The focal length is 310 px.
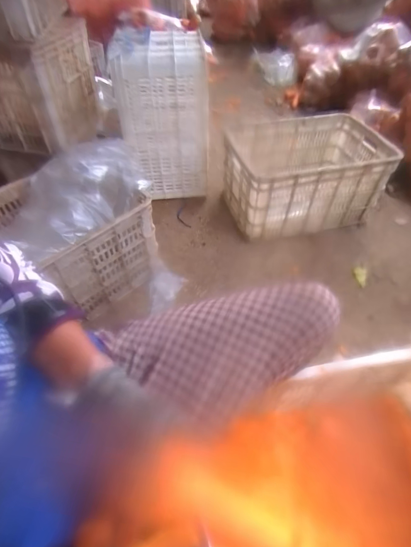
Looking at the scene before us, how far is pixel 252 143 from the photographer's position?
4.442ft

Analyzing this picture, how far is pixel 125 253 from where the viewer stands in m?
0.891

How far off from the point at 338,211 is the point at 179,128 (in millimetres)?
642

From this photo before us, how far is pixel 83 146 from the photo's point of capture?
0.928 m

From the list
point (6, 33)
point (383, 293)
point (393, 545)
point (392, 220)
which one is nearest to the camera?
point (393, 545)

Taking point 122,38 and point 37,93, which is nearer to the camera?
point 37,93

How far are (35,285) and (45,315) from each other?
0.119 ft

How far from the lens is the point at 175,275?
1.051 meters

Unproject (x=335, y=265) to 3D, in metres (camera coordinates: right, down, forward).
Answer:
(0.479, -0.029, 1.134)

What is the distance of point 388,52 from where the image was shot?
1351 mm

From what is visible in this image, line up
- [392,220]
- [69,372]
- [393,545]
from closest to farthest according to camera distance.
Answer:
[69,372], [393,545], [392,220]

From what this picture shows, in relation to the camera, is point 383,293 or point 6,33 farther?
point 383,293

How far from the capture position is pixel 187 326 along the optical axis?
413mm

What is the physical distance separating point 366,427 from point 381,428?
0.102 ft

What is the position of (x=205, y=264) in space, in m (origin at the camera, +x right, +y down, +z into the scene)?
(0.002, -0.031, 1.057)

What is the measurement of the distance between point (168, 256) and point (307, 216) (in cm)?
51.3

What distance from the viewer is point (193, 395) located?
380mm

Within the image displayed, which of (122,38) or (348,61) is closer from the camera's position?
(122,38)

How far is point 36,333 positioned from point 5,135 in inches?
38.56

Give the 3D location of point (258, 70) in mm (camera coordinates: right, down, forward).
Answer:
(382, -1476, 2221)

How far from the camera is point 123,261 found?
0.920m

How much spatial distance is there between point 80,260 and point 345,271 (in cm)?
88.0

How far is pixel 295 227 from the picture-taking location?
3.686 ft
